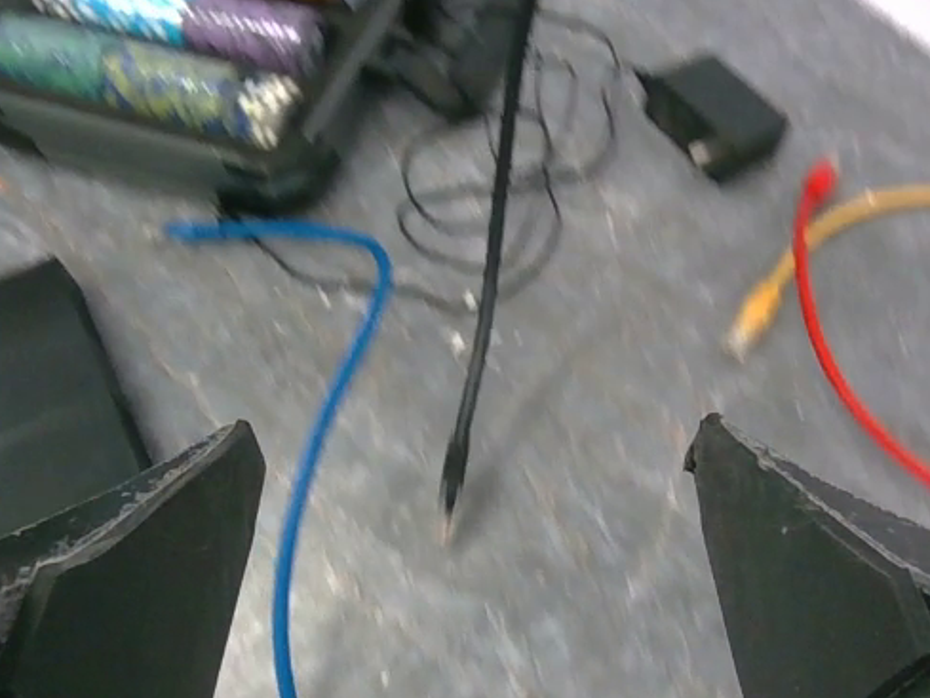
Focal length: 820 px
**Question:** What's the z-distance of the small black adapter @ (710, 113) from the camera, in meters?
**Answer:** ~0.450 m

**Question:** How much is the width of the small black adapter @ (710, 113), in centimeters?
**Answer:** ~5.1 cm

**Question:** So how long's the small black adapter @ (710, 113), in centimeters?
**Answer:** ~7.9 cm

